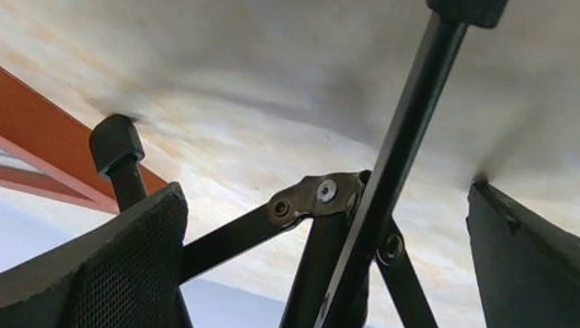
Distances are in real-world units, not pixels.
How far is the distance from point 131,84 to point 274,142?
0.147ft

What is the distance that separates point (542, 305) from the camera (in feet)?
0.319

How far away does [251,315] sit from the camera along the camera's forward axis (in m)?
0.688

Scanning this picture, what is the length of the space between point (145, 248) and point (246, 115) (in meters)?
0.052

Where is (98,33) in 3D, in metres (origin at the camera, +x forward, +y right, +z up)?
(0.136, -0.047, 0.032)

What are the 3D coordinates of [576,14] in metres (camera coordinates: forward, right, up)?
(0.075, 0.042, 0.022)

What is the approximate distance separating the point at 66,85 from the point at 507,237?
14.3cm

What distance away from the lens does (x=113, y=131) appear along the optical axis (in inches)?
7.33

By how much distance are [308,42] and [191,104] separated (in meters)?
0.061

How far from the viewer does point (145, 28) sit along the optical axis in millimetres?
125

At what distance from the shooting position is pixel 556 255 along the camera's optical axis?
0.306ft

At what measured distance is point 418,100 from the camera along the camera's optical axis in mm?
79

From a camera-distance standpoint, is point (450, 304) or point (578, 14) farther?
point (450, 304)

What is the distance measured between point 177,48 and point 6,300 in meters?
0.072

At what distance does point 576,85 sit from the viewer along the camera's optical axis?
3.59 inches

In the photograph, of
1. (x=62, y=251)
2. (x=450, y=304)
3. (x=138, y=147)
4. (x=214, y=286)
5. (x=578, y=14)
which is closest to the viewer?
(x=578, y=14)

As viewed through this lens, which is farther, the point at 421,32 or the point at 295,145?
the point at 295,145

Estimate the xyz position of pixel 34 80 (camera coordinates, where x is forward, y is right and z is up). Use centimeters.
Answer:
(18.7, -8.5, 2.8)

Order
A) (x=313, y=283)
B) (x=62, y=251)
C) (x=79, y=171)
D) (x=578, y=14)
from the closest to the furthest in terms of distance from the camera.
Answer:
(x=578, y=14) < (x=62, y=251) < (x=313, y=283) < (x=79, y=171)

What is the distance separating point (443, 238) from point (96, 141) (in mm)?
128

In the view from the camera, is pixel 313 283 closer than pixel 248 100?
Yes

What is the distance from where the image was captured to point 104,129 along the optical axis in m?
0.188

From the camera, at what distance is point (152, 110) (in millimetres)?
175
